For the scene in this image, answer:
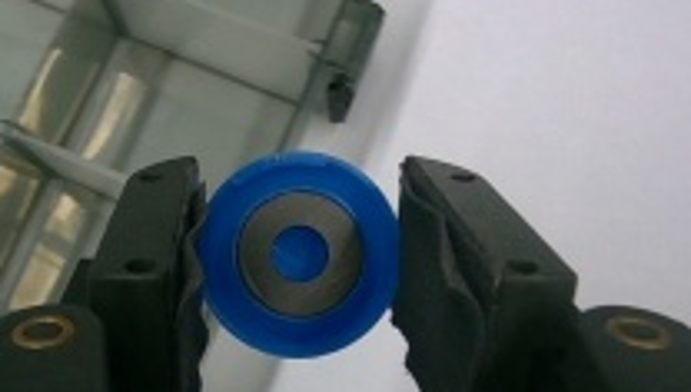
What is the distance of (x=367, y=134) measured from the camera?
0.726ft

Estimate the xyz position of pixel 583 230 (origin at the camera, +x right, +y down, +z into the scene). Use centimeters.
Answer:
(6.8, 1.1, 22.0)

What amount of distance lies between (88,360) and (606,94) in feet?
0.650

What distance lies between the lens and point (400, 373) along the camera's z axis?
8.12 inches

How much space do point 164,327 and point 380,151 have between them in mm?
151

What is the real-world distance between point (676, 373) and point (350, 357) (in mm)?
141

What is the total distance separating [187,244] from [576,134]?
166 mm

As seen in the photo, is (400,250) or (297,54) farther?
(297,54)

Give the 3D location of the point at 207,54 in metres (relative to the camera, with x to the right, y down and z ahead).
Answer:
(-0.041, -0.041, 0.211)

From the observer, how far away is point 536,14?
9.22 inches

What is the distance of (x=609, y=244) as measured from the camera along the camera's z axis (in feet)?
0.720

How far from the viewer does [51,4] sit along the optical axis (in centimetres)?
21.9

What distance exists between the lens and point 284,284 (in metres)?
0.095

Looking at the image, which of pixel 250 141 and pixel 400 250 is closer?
pixel 400 250

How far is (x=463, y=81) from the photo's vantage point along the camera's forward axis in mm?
227

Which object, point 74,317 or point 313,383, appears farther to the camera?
point 313,383

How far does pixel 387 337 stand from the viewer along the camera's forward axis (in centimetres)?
20.8
